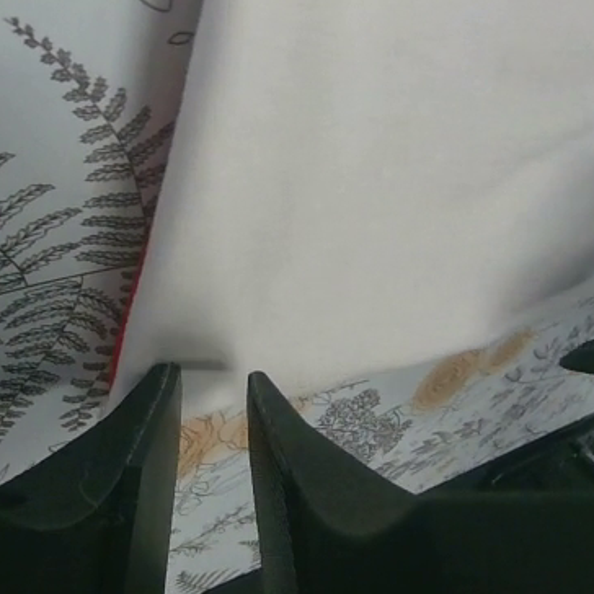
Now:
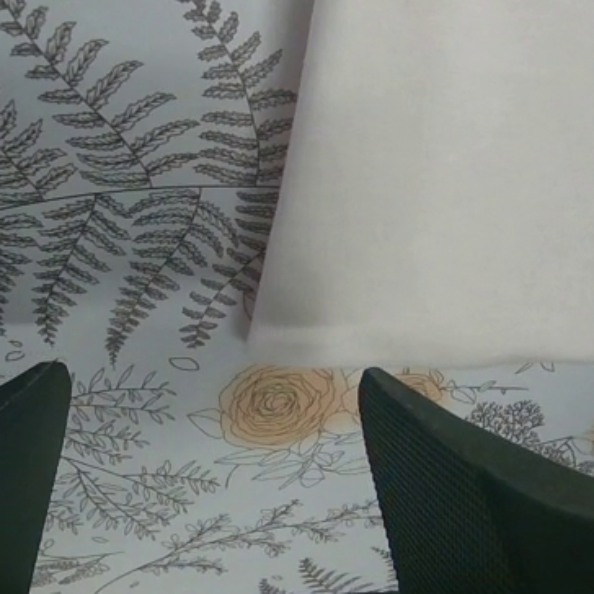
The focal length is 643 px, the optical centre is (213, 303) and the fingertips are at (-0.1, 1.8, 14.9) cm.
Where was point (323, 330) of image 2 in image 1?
[201, 380]
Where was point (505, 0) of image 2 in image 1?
[375, 52]
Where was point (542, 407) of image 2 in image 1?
[379, 390]
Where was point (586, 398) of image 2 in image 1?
[410, 375]
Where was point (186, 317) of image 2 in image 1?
[67, 404]
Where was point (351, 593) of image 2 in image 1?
[221, 583]
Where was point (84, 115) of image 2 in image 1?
out of view
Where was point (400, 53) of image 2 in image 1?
[282, 111]
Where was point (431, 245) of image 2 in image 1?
[296, 286]
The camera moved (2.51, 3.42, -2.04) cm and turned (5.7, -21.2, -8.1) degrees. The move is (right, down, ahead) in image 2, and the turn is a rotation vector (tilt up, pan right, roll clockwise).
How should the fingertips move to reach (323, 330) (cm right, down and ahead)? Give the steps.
In image 1: (201, 380)
Lens distortion: small
With the camera's turn undone = (201, 380) rotated by (-5.7, 21.2, 8.1) degrees = (433, 468)
Shift in y = 468 − 330 = 138 px
Pixels from centre = 468 − 303 = 165 px
Depth = (focal length × move down − pixels from centre × move ahead) ÷ shift = (643 × 3.42 − 165 × (-2.04)) ÷ 138 = (2199.06 − (-336.6)) ÷ 138 = 2535.66 ÷ 138 = 18.4 cm
Right of the camera = (x − centre x) × depth ÷ focal length = (323 − 213) × 18.4 ÷ 643 = 3.1 cm
Down from the camera = (y − centre y) × depth ÷ focal length = (330 − 303) × 18.4 ÷ 643 = 0.8 cm
Offset = (right, down, depth) − fingertips = (3.1, 0.8, 18.4) − (-0.1, 1.8, 14.9) = (3.2, -1.0, 3.5) cm
Between the fingers? no
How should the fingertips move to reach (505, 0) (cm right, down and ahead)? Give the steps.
In image 1: (375, 52)
Lens distortion: small
With the camera's turn undone = (375, 52) rotated by (-5.7, 21.2, 8.1) degrees = (694, 130)
Shift in x = 694 − 505 = 189 px
Pixels from centre = 694 − 213 = 481 px
Depth = (focal length × move right − pixels from centre × move ahead) ÷ shift = (643 × 2.51 − 481 × (-2.04)) ÷ 189 = (1613.93 − (-981.24)) ÷ 189 = 2595.17 ÷ 189 = 13.7 cm
Right of the camera = (x − centre x) × depth ÷ focal length = (505 − 213) × 13.7 ÷ 643 = 6.2 cm
Down from the camera = (y − centre y) × depth ÷ focal length = (0 − 303) × 13.7 ÷ 643 = -6.5 cm
Offset = (right, down, depth) − fingertips = (6.2, -6.5, 13.7) − (-0.1, 1.8, 14.9) = (6.3, -8.3, -1.2) cm
Between the fingers? no
